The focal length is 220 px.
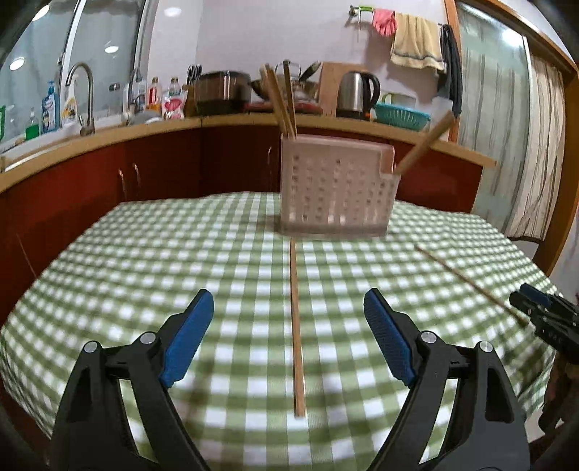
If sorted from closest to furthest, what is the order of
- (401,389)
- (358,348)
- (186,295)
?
(401,389)
(358,348)
(186,295)

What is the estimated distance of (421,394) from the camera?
0.045 metres

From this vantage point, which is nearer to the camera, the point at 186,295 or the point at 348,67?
the point at 186,295

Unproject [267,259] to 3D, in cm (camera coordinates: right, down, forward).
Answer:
(-2.9, 3.2, 28.9)

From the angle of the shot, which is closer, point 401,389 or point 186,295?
point 401,389

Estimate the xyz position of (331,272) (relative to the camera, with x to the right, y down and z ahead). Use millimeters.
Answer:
(51, 47, 270)

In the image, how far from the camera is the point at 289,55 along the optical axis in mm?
1018

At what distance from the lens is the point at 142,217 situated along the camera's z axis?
0.381m

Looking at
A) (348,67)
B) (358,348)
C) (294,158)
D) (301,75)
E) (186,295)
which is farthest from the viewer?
(348,67)

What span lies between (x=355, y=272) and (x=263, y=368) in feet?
0.552

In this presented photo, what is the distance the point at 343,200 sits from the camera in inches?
12.32

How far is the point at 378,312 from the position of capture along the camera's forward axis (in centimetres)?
9.6

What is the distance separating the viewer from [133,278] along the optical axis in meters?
0.230

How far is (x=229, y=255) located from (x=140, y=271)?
12.7 cm

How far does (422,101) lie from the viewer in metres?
0.909

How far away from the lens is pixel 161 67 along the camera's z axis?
0.942 metres

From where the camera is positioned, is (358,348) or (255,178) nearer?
(358,348)

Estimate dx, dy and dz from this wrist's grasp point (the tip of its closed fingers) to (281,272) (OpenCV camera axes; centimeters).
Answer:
(-1.0, 1.1, 13.6)

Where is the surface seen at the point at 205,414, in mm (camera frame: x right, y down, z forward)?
(-61, 129, 112)

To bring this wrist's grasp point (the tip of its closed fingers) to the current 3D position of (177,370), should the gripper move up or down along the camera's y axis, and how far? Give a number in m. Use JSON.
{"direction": "down", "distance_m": 0.017}

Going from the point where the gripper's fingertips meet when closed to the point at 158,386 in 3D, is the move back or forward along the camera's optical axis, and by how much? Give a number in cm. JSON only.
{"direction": "back", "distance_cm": 8.2}

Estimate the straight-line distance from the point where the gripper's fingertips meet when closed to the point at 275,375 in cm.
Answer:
7.9

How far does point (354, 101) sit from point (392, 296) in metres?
0.819

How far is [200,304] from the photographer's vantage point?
10.0 cm

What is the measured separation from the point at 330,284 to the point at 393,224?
0.234 metres

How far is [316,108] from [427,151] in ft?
1.738

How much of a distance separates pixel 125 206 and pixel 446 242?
2.295 feet
